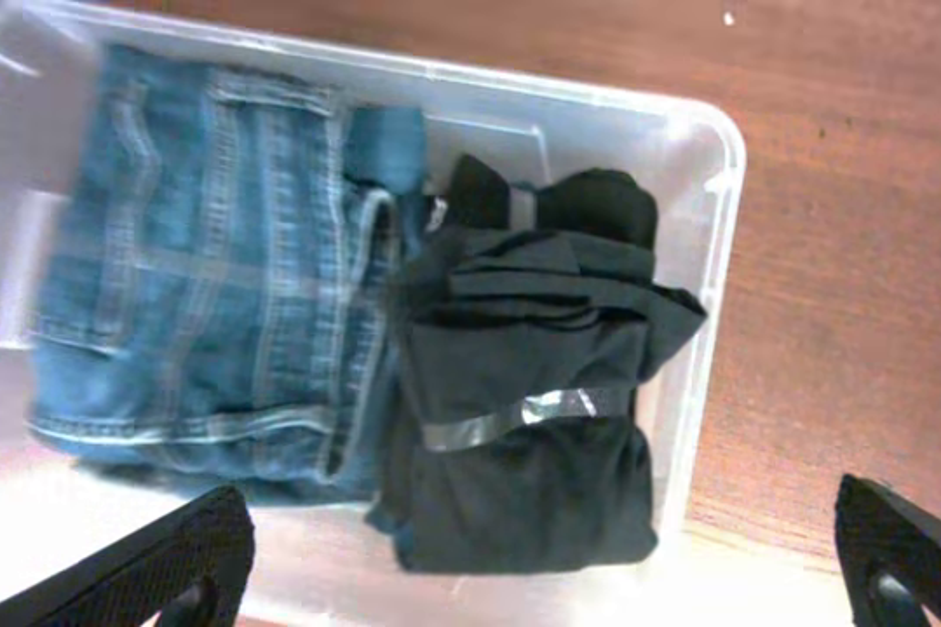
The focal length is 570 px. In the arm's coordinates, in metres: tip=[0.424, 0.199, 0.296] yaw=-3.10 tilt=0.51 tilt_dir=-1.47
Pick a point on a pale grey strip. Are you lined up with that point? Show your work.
Pale grey strip: pixel (534, 410)
Where the gripper would land: (534, 418)
Gap right in the image ~ 0.000 m
Gap up in the image ~ 0.004 m
Image right, in the arm's axes = (cos(yaw), sin(yaw)) = (cos(-3.10), sin(-3.10)) = (-0.999, -0.042)
Image up, in the arm's axes = (-sin(yaw), cos(yaw)) = (0.042, -0.999)
Move = gap right * image right + gap up * image up = 0.000 * (-0.999, -0.042) + 0.004 * (0.042, -0.999) = (0.000, -0.004) m
Target = tip + move = (0.424, 0.199) + (0.000, -0.004) = (0.424, 0.195) m
Length of the move = sqrt(0.000**2 + (-0.004)**2) = 0.004 m
Lined up (within 0.02 m)? 0.004 < 0.02, so yes
